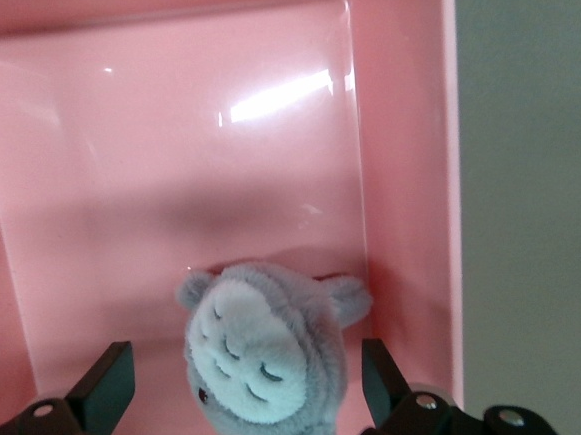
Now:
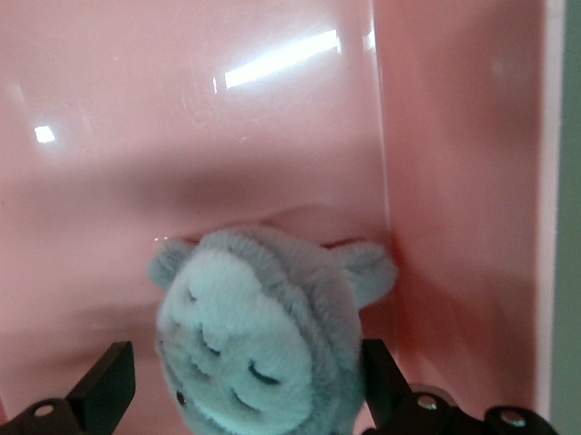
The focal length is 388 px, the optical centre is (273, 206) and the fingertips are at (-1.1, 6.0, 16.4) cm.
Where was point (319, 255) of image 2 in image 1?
[312, 286]
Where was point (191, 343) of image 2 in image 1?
[216, 350]
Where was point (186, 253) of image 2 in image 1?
[208, 282]
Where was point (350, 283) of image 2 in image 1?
[335, 308]
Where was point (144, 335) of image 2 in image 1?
[173, 346]
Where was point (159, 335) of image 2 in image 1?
[188, 345]
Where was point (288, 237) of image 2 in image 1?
[289, 271]
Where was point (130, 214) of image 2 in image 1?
[163, 246]
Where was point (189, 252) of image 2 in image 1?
[211, 281]
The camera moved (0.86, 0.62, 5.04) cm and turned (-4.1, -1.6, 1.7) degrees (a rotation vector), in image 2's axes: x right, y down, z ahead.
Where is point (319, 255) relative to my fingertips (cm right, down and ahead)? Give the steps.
Same point in image 1: (312, 286)
Lens distortion: small
Corrected for the turn = (312, 286) rotated by (4.1, 1.6, -1.7) degrees = (324, 256)
Disparity in x = 324 - 319 = 5 px, too small to triangulate
Estimated depth ~ 15.1 cm
Right of the camera = (x - centre x) * depth / focal length = (319 - 273) * 15.1 / 388 = 1.8 cm
Down from the camera = (y - centre y) * depth / focal length = (255 - 206) * 15.1 / 388 = 1.9 cm
From the fingertips = (right, down, depth) - fingertips = (1.8, 1.9, 15.1) - (-1.1, 6.0, 16.4) = (2.9, -4.1, -1.3) cm
Between the fingers? no
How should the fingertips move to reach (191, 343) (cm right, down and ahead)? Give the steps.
Same point in image 1: (216, 350)
Lens distortion: small
Corrected for the turn = (216, 350) rotated by (4.1, 1.6, -1.7) degrees = (232, 320)
Disparity in x = 232 - 191 = 41 px
Pixels from centre = 232 - 273 = -41 px
Depth = (focal length * move right - pixels from centre * move ahead) / disparity = (388 * 0.86 - (-41) * 5.04) / 41 = (333.68 - (-206.64)) / 41 = 540.32 / 41 = 13.2 cm
Right of the camera = (x - centre x) * depth / focal length = (191 - 273) * 13.2 / 388 = -2.8 cm
Down from the camera = (y - centre y) * depth / focal length = (343 - 206) * 13.2 / 388 = 4.7 cm
From the fingertips = (right, down, depth) - fingertips = (-2.8, 4.7, 13.2) - (-1.1, 6.0, 16.4) = (-1.7, -1.3, -3.2) cm
Between the fingers? maybe
